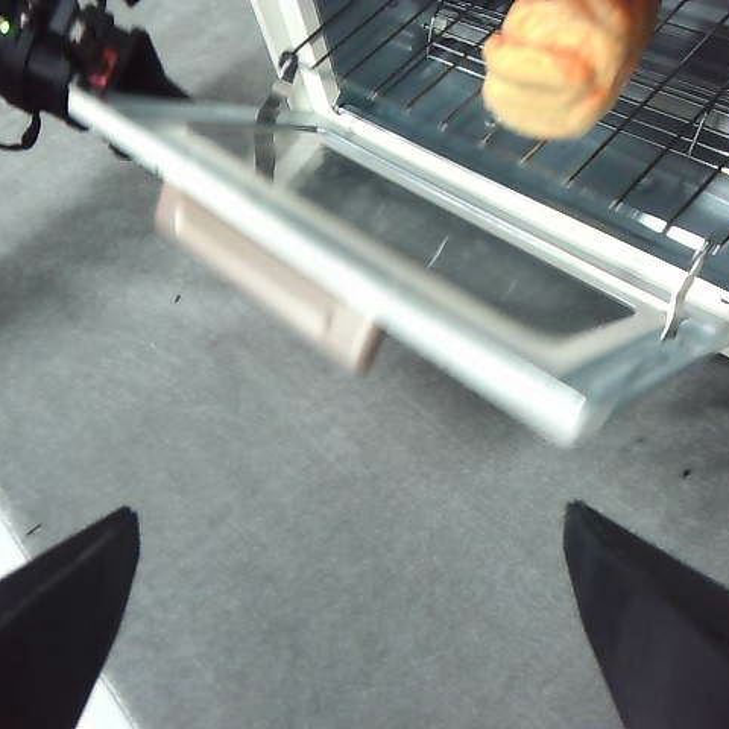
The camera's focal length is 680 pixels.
Input: In a straight line, how far is the oven at pixel <562, 274> from the fingertips? Use centimetres. Just the number.
Output: 29.7
Input: Quick check: fingertips to the bread at pixel <562, 56>, along the approach axis, how far? Use centimetres. Just the number.
Output: 20.5
Input: On which side, left or right, of the fingers is the bread at pixel <562, 56>?
Output: right
Input: Please tell me how far I should go up or down in the gripper's frame to center on the bread at pixel <562, 56>. Use centimetres.
Output: 8.7 up
